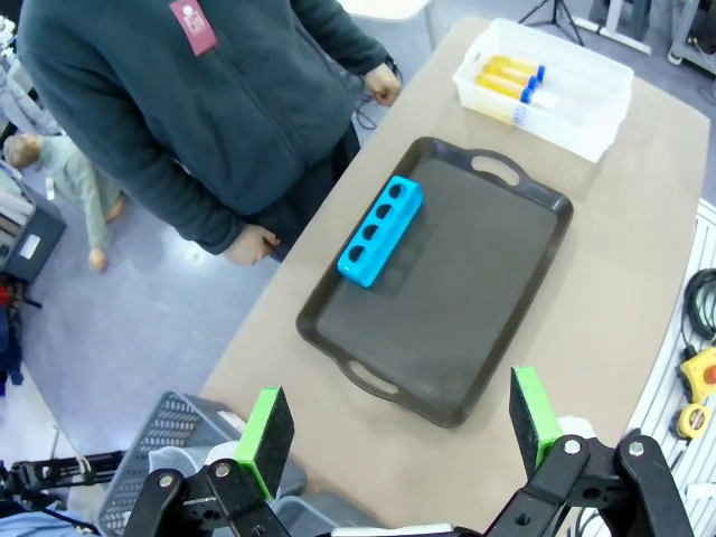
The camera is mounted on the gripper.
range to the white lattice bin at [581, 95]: 64.7 cm
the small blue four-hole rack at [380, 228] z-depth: 58.4 cm
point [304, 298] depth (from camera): 64.2 cm
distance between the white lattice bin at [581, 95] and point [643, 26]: 165.7 cm
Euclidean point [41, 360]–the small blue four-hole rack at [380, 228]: 247.5 cm
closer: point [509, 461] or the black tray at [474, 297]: Point [509, 461]
